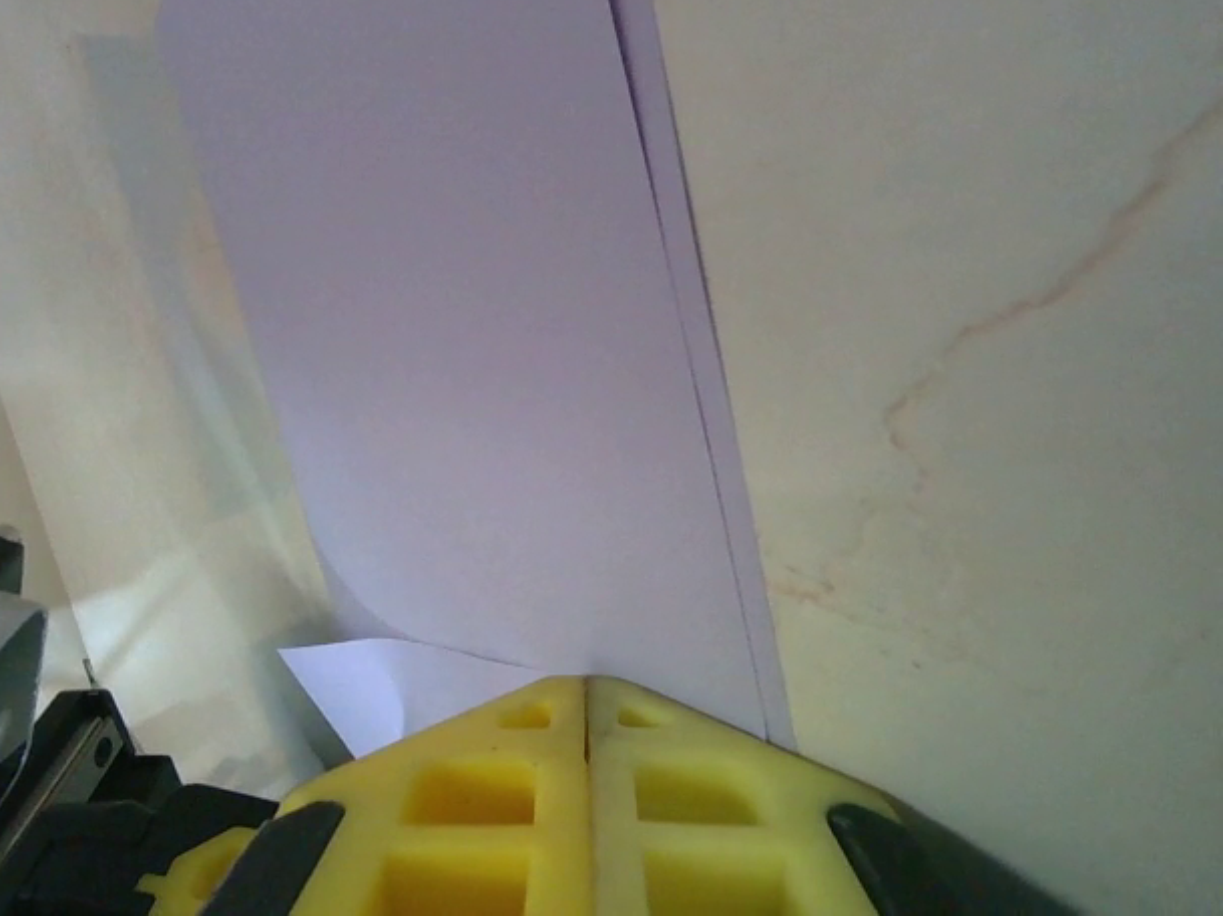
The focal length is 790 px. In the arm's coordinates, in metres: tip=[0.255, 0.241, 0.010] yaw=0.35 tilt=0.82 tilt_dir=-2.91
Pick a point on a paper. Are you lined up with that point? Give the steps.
Paper: at (382, 690)
Where the gripper would land if lowered straight down: (595, 711)
Error right in the image: about -0.055 m
Error up in the image: about -0.030 m (as if seen from straight overhead; perspective puts the point's pixel above the landing spot)
Image right, in the arm's axes = (cos(yaw), sin(yaw)) = (cos(0.35), sin(0.35)) = (0.939, 0.343)
Image up, in the arm's axes = (-sin(yaw), cos(yaw)) = (-0.343, 0.939)
Move = error right * image right + error up * image up = -0.055 * (0.939, 0.343) + (-0.030) * (-0.343, 0.939) = (-0.041, -0.047) m
Target = tip + move = (0.255, 0.241) + (-0.041, -0.047) = (0.214, 0.194) m
Distance to move = sqrt((-0.041)^2 + (-0.047)^2) = 0.062 m
Lined up (within 0.02 m)? 0.062 >= 0.02, so no
